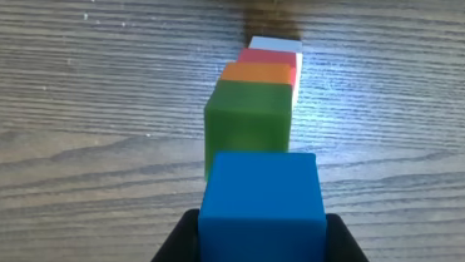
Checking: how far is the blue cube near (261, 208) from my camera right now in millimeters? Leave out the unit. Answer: 86
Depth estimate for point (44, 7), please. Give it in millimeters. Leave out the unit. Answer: 223
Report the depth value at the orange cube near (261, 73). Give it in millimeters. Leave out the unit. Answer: 155
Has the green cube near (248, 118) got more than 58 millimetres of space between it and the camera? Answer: Yes
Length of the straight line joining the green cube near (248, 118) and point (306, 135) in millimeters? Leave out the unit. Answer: 115
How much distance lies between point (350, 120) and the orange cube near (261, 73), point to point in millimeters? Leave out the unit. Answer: 92
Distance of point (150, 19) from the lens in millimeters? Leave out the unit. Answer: 218
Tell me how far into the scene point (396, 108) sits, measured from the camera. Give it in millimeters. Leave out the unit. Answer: 221
